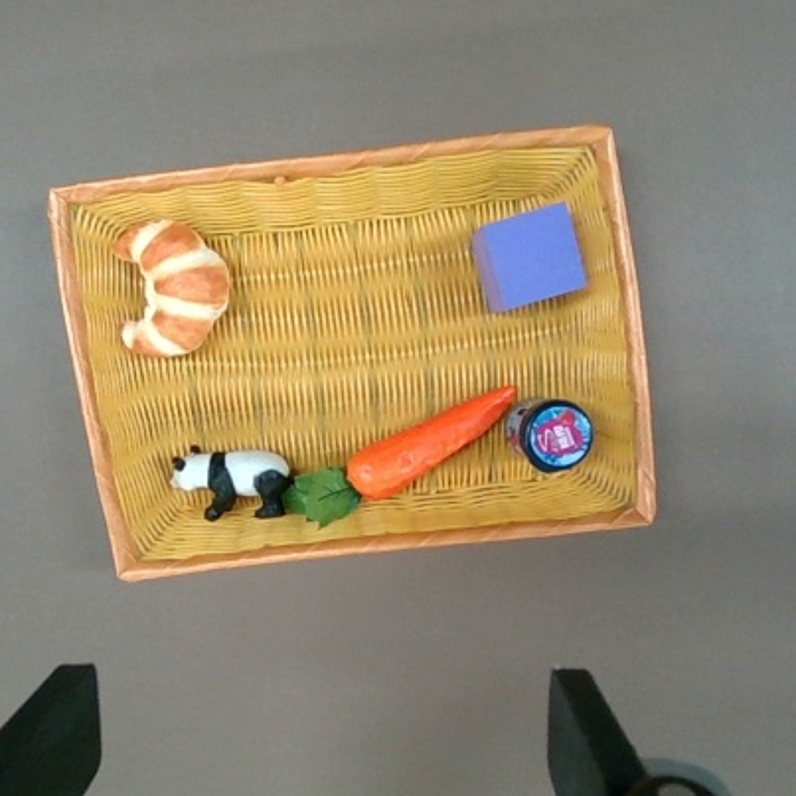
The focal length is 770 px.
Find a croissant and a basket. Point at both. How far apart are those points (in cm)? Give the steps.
Croissant: at (188, 277), depth: about 54.3 cm
Basket: at (358, 328), depth: about 59.3 cm
Difference across the image: about 12.4 cm
Depth difference = 59.3 - 54.3 = 5.0 cm
Straight-line distance = sqrt(difference across the image^2 + depth difference^2) = sqrt(12.4^2 + 5.0^2) = 13.4 cm
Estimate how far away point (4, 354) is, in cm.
59.9
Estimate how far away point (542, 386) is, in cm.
59.4
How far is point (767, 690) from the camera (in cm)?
62.3
